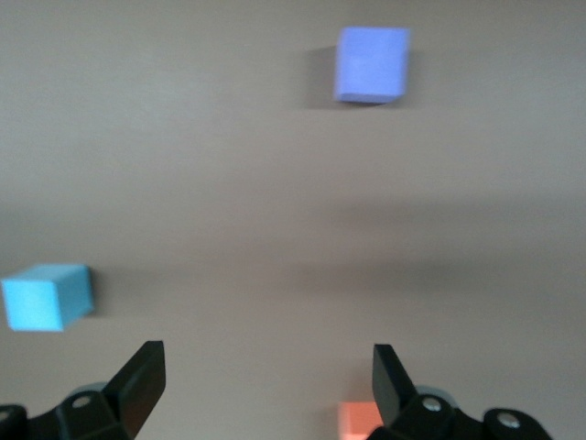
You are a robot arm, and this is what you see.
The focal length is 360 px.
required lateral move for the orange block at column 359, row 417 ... right
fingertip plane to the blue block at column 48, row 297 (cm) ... 23.0
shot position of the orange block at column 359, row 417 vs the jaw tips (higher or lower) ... lower
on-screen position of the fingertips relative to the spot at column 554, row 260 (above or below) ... below
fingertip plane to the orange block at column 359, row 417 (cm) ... 26.8
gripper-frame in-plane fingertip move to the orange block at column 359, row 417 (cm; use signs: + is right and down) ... [9.7, 22.8]
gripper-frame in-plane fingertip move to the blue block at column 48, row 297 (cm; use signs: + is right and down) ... [-26.6, 5.3]
